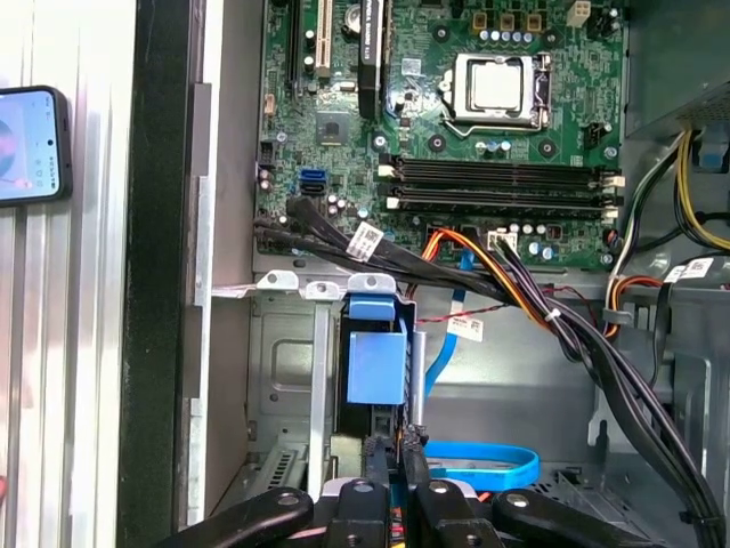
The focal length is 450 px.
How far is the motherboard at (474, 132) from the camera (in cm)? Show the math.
Actual size ≈ 24.3 cm
Edges: (261, 131), (620, 134)
Size in the image = √((620 - 261)² + (134 - 131)²) = 359 px
Distance from the camera = focal length · actual size / size in the image = 450 · 24.3 / 359 = 30.5 cm
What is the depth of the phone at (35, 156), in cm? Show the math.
Actual size ≈ 7.9 cm
Edges: (35, 86), (35, 201)
Size in the image = 201 - 86 = 115 px
Distance from the camera = focal length · actual size / size in the image = 450 · 7.9 / 115 = 30.9 cm
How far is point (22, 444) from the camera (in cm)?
32.4
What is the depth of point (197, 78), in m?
0.15
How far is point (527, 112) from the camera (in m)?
0.30
